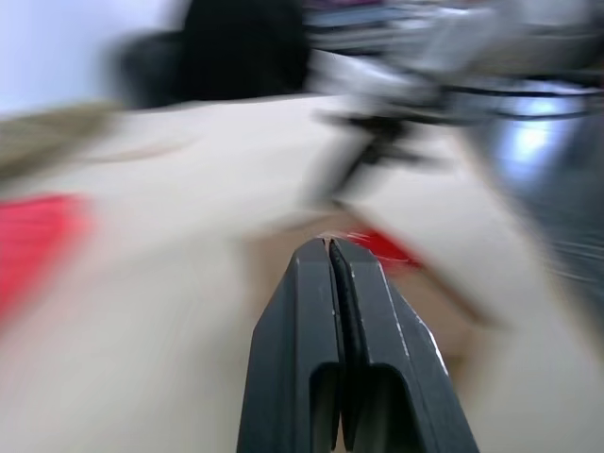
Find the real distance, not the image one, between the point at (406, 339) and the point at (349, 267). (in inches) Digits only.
0.7
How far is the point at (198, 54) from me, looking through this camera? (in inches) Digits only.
33.3
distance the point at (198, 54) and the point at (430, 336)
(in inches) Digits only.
36.3
